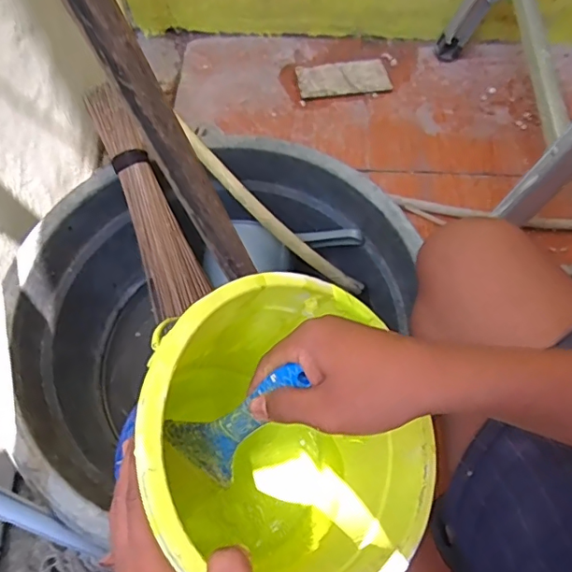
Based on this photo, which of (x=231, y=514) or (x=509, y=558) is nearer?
(x=509, y=558)

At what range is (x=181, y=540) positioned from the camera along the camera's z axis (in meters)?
0.289

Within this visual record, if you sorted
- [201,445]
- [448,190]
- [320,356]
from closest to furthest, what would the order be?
[320,356] → [201,445] → [448,190]

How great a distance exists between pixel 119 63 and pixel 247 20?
105.9cm

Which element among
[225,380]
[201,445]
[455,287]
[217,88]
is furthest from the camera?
[217,88]

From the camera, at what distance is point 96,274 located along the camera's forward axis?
761 mm

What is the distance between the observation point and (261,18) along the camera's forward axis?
1.228 meters

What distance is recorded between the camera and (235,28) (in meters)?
1.254

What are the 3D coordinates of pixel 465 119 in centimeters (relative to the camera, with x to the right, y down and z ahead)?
(39.0, -36.1, 112.5)

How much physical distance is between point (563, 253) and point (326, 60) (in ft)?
2.245

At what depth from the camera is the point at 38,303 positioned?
66.5cm

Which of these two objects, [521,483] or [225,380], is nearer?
[521,483]

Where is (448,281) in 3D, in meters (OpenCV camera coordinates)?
(0.152, -0.004, 0.487)

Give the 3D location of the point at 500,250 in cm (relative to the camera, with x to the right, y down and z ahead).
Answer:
(19.3, -3.1, 46.6)

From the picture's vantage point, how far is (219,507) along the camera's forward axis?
0.483m

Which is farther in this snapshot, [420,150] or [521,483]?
[420,150]

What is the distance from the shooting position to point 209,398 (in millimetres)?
540

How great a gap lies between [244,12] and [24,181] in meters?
0.736

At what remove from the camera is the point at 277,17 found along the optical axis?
1.223 m

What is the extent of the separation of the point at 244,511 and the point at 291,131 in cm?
80.7

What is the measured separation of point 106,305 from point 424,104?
0.800 metres

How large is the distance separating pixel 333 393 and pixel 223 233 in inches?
6.37

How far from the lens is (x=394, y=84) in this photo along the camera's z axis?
45.95 inches
